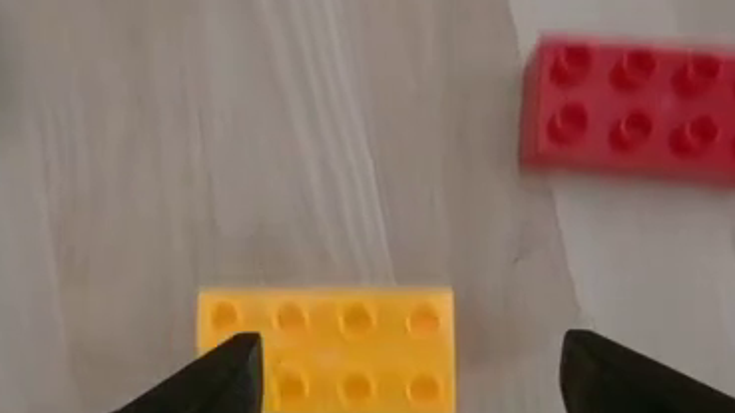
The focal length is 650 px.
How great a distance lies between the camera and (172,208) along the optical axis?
0.18m

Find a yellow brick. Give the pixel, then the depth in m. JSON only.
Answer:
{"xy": [329, 358], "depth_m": 0.151}

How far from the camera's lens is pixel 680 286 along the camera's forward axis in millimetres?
177

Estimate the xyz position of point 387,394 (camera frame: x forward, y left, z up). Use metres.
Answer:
(0.150, -0.005, -0.044)

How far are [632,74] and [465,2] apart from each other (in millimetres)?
53

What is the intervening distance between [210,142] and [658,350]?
0.446 feet

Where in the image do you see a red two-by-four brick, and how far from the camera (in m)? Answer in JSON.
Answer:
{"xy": [654, 110], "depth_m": 0.167}

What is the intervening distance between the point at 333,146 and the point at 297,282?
0.129ft

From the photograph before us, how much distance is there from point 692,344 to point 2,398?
7.41 inches

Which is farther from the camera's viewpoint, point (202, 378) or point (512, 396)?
point (512, 396)

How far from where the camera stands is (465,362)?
0.566 ft

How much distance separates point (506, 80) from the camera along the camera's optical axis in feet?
0.61

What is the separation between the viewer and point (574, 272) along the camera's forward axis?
0.18 metres

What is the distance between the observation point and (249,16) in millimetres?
190

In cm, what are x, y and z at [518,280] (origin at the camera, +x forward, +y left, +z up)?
(17.7, -4.1, -2.0)

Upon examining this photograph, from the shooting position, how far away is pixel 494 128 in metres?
0.18

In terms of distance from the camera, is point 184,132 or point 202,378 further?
point 184,132

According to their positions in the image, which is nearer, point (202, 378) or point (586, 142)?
point (202, 378)

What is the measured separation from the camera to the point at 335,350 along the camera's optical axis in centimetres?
15.1
